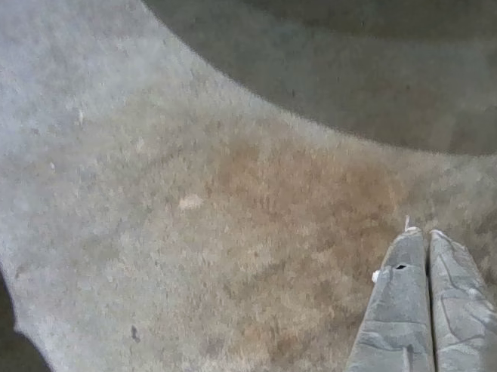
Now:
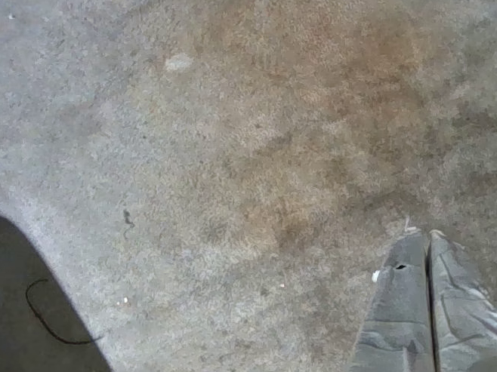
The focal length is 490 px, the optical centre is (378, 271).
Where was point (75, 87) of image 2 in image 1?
[99, 221]
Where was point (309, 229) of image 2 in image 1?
[298, 344]
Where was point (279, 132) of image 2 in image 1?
[275, 259]
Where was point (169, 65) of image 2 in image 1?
[183, 204]
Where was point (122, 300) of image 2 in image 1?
out of view
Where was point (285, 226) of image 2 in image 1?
[276, 342]
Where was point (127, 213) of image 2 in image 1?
[134, 329]
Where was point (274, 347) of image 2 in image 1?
out of view
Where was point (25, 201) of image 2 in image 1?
[42, 319]
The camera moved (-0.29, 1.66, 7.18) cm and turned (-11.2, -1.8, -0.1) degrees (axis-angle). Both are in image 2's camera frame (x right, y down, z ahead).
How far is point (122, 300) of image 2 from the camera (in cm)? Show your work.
In image 1: out of view, so can't triangulate
Depth by eye ≈ 53.6 cm
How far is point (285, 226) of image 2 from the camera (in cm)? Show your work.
In image 1: (276, 342)
Lens distortion: small
With the camera's turn undone = (276, 342) rotated by (11.2, 1.8, 0.1) degrees = (293, 245)
Shift in y = 245 − 226 = 19 px
Pixels from centre = 245 − 271 = -26 px
Depth = (focal length × move down − pixels from centre × move ahead) ÷ shift = (490 × 1.66 − (-26) × 7.18) ÷ 19 = (813.4 − (-186.68)) ÷ 19 = 1000.08 ÷ 19 = 52.6 cm
